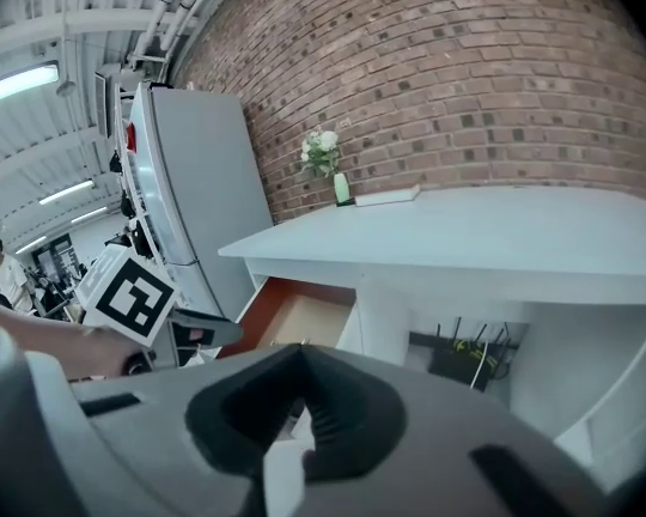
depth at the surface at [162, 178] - 50 centimetres.
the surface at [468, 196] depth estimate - 38 centimetres.
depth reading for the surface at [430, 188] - 60 centimetres.
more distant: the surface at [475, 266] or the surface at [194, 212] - The surface at [194, 212].
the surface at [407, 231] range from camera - 23 centimetres.
